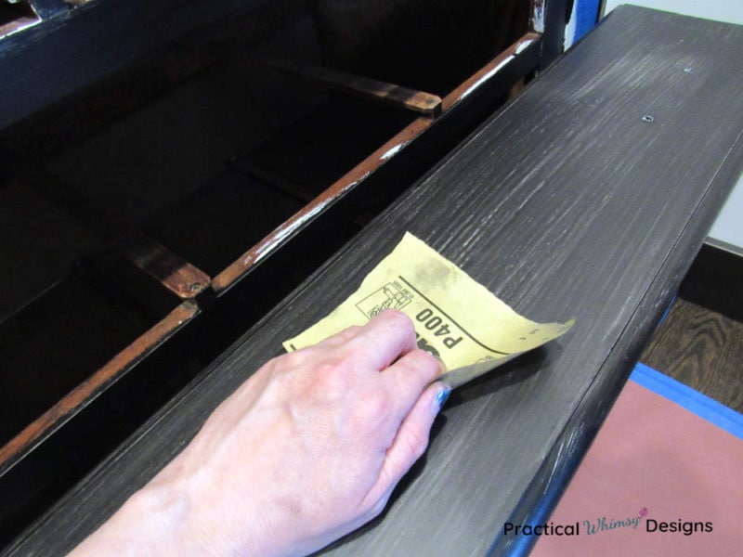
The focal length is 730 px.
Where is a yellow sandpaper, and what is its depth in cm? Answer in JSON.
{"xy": [436, 314], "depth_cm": 39.7}
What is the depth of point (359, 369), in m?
0.340
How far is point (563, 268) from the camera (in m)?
0.412
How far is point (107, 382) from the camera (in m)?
0.397
